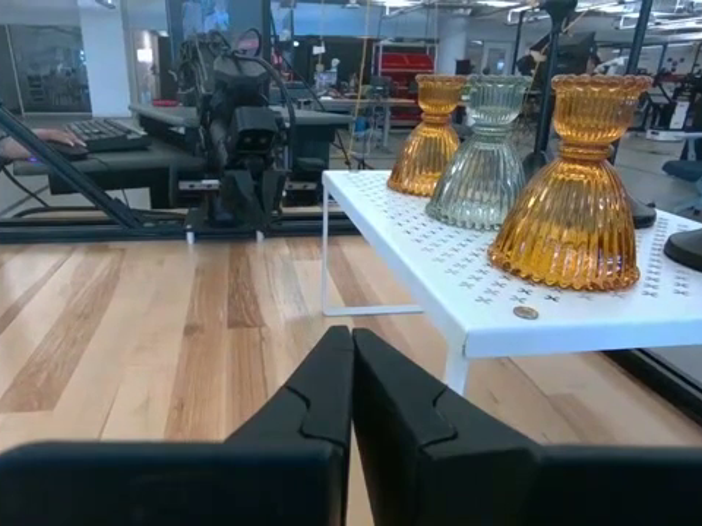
The surface at x=337, y=37 sits 4.346 m from the camera.
The surface at x=78, y=27 appears at a camera distance of 3.315 m.
Of the surface at x=414, y=57 and the surface at x=313, y=183, the one farther from the camera is the surface at x=414, y=57.
Between the surface at x=555, y=192 and the surface at x=269, y=298, the nearer to the camera turns out to be the surface at x=555, y=192.
The actual distance between the surface at x=313, y=183 and the surface at x=269, y=298 is close to 0.160 m.
The 3D distance between the surface at x=78, y=27 and the surface at x=337, y=37 comes to 2.149 m.
